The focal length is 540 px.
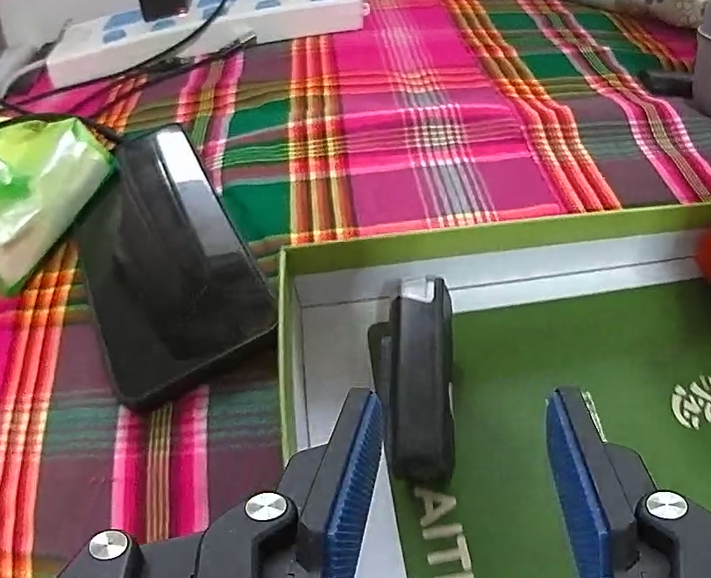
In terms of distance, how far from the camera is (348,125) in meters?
0.275

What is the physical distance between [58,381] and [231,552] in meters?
0.166

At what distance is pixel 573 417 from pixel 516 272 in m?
0.111

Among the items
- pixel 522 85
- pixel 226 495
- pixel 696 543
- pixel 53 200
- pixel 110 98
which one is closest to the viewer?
pixel 696 543

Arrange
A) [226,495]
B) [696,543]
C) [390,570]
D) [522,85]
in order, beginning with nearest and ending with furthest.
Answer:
[696,543] < [390,570] < [226,495] < [522,85]

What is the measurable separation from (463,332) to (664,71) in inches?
10.17

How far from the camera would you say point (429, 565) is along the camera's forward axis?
14.7 cm

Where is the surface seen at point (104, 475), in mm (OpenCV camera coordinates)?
(-94, 67, 175)

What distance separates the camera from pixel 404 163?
26.1 cm

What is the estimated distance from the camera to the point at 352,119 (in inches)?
10.94

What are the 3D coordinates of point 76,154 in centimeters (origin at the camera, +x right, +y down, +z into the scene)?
(-13.6, -6.0, 22.8)

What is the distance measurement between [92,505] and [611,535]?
0.171 m

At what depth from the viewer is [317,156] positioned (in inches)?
10.56

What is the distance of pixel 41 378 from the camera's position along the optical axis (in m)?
0.202

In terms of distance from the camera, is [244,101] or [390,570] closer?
[390,570]

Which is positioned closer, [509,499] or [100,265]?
[509,499]

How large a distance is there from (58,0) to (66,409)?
1.463 ft

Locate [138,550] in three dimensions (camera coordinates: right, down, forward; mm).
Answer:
(-37, 42, 76)

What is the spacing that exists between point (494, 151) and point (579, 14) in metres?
0.223

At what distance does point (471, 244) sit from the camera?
0.627 ft

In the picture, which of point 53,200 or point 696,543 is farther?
point 53,200

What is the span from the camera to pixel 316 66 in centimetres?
33.0

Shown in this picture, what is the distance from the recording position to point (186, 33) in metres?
0.347
